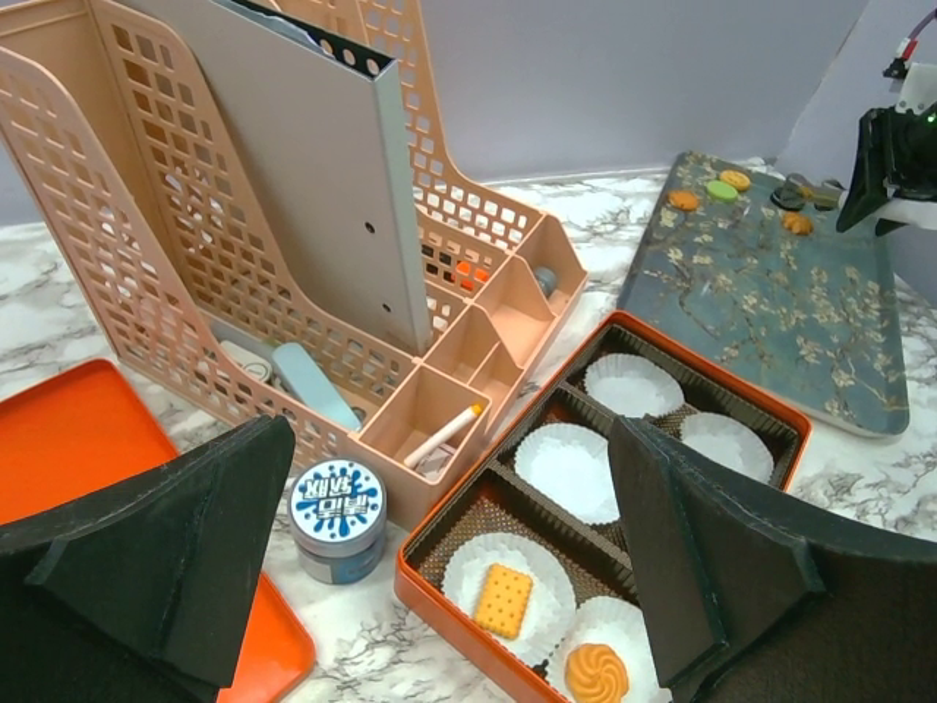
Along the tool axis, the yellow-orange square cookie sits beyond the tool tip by 5.2cm.
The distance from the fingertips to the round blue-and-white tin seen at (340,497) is 25.0cm.
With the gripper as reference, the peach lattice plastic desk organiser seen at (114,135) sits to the left.
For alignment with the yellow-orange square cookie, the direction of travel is right.
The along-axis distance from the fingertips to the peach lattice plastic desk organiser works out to 30.0cm.
